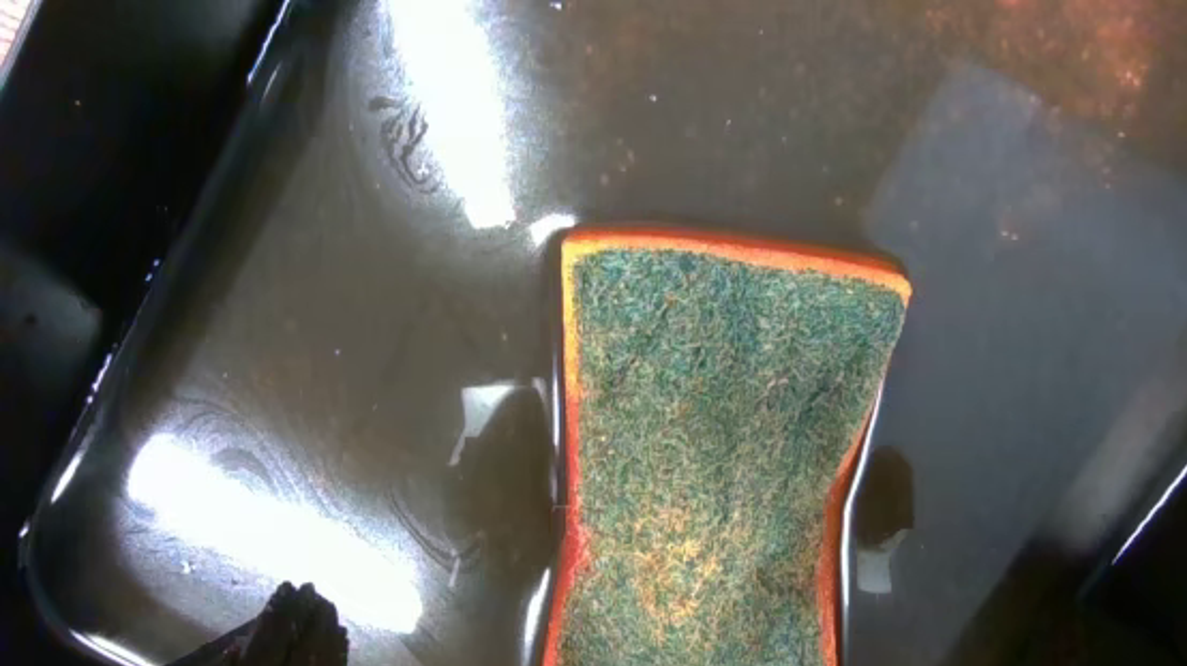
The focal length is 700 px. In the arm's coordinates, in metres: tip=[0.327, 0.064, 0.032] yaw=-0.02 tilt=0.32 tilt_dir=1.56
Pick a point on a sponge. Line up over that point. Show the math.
Sponge: at (731, 333)
Where the gripper would land: (683, 564)
Error right in the picture ≈ 0.007 m
Error up in the picture ≈ 0.040 m
Picture right, in the arm's axes = (cos(yaw), sin(yaw)) = (cos(-0.02), sin(-0.02)) = (1.000, -0.020)
Picture up, in the arm's axes = (-sin(yaw), cos(yaw)) = (0.020, 1.000)
Move = error right × picture right + error up × picture up = 0.007 × (1.000, -0.020) + 0.040 × (0.020, 1.000) = (0.008, 0.040) m
Goal = tip + move = (0.327, 0.064) + (0.008, 0.040) = (0.335, 0.104) m
Length of the move = √(0.008² + 0.040²) = 0.041 m
Lined up to begin with (within 0.02 m)? 0.041 ≥ 0.02, so no
